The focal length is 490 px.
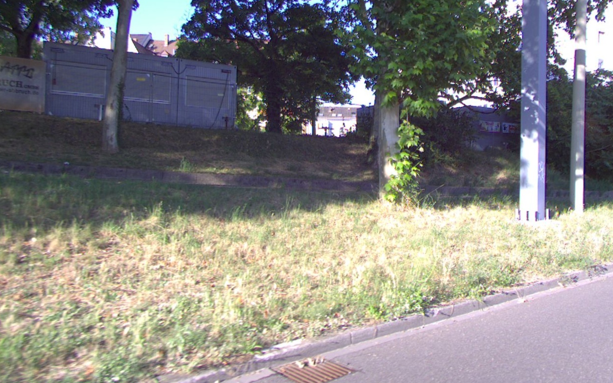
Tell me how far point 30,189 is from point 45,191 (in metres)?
0.37

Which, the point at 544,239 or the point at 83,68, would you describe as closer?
the point at 544,239

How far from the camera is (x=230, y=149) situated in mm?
18243

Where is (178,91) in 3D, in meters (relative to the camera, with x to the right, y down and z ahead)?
(-5.24, -3.94, 20.06)

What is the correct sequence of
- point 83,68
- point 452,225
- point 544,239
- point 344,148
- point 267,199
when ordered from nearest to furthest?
point 544,239
point 452,225
point 267,199
point 83,68
point 344,148

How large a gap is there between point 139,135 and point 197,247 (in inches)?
445

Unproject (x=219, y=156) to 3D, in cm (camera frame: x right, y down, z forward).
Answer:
(-308, -120, 1748)

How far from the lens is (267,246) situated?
296 inches

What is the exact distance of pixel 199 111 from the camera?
20.5 meters

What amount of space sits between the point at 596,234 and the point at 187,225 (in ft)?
23.7

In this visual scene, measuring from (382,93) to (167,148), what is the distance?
29.3ft

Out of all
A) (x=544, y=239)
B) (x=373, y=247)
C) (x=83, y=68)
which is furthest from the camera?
(x=83, y=68)

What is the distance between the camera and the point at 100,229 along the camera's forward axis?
7485 mm

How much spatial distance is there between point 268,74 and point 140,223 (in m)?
15.4

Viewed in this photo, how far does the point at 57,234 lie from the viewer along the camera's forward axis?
688 centimetres

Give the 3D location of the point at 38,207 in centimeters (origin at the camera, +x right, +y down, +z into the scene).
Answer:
(-417, 23, 772)

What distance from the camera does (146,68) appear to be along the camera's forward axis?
1955cm

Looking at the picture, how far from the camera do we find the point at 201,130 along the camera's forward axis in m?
19.0

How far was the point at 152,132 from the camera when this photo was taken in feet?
57.6

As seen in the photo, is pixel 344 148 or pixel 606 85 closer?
pixel 344 148

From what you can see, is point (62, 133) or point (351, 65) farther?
point (62, 133)

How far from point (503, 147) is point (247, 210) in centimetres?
2240

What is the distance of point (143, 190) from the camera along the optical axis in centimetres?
942
